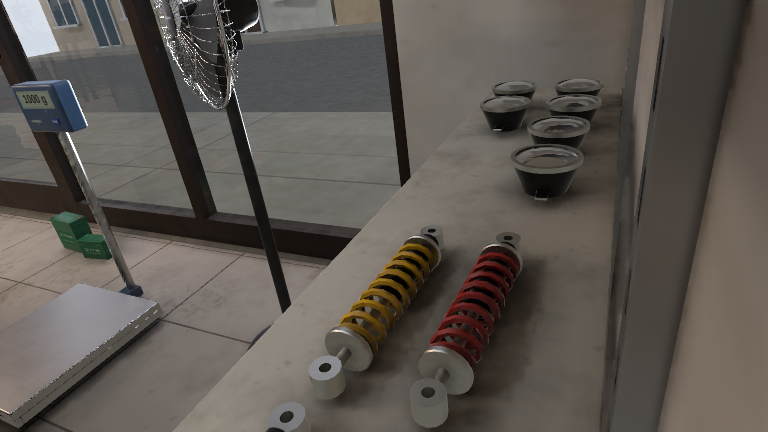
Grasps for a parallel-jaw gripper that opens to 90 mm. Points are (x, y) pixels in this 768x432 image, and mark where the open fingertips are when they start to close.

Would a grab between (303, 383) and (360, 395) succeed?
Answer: Yes

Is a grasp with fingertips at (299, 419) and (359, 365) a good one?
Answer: No

